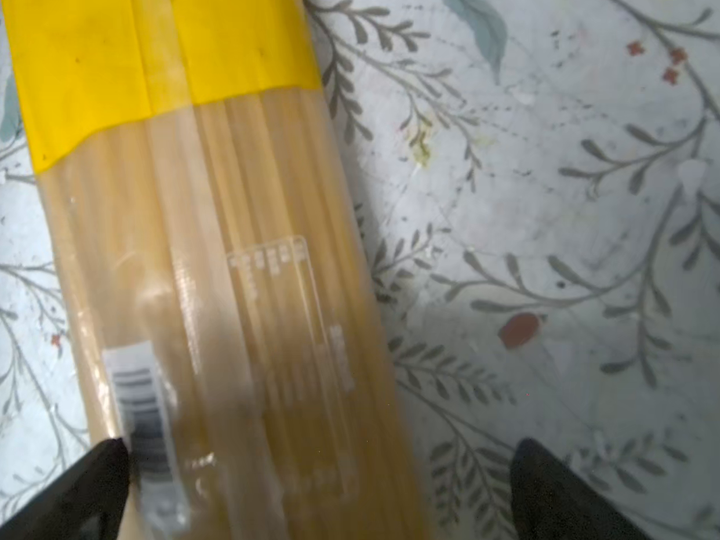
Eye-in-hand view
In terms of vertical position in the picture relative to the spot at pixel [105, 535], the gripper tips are further up.
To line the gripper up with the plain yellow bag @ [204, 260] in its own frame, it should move 2 cm left and 4 cm up.
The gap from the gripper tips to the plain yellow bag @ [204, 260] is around 5 cm.
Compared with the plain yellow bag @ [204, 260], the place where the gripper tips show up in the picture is lower.
